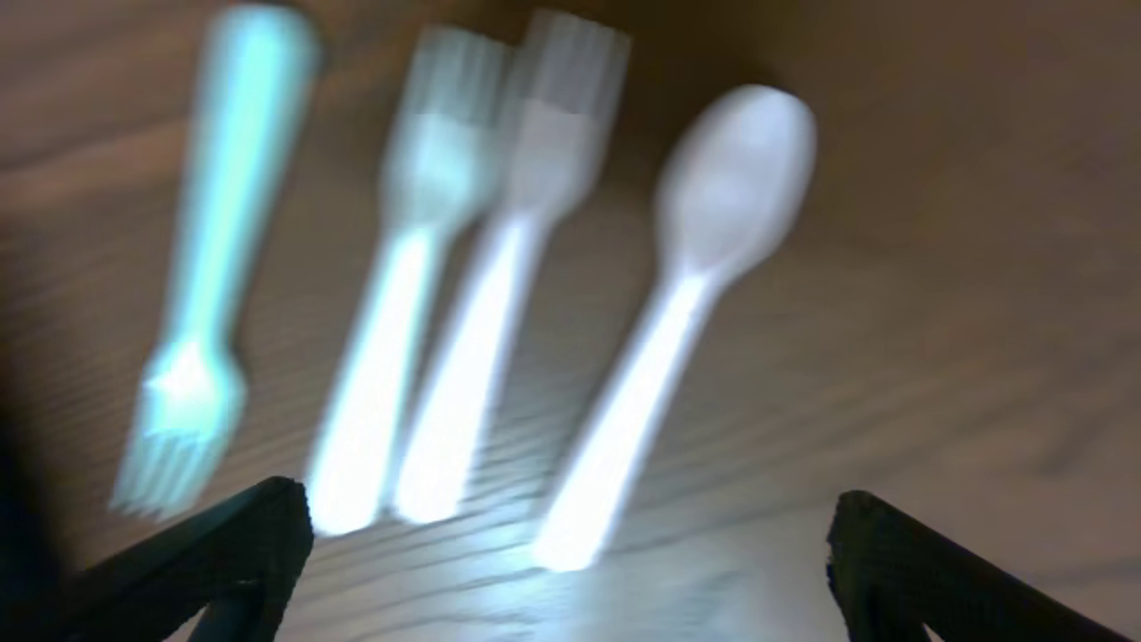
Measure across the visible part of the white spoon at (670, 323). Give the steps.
Physical size ≈ 16.5 cm
Endpoints: (557, 569), (777, 91)
Apparent size = √((777 − 557)² + (569 − 91)²) = 526 px
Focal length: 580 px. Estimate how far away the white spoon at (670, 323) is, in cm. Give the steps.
Depth = focal length × physical size / apparent size = 580 × 16.5 / 526 = 18.2 cm
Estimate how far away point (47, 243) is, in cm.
18.1
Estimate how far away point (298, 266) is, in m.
0.180
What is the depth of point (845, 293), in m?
0.175
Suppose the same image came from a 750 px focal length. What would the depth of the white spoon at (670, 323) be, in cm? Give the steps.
Depth = focal length × physical size / apparent size = 750 × 16.5 / 526 = 23.5 cm
